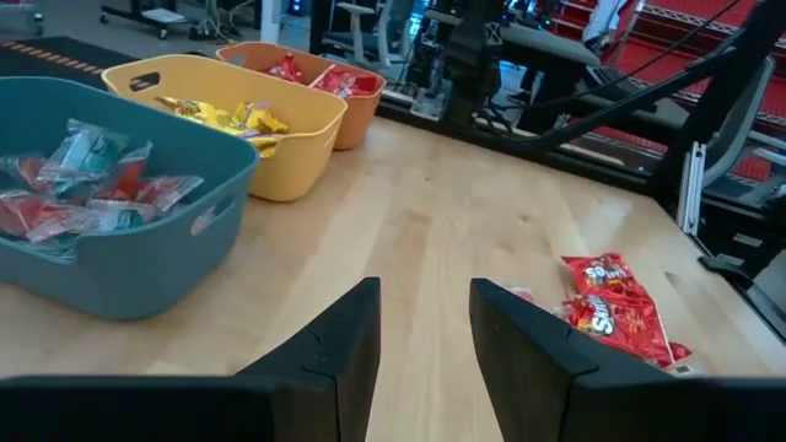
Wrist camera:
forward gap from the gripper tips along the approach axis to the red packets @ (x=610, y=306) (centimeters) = 19
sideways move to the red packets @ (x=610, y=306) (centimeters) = right: 16
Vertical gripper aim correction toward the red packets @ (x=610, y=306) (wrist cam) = down
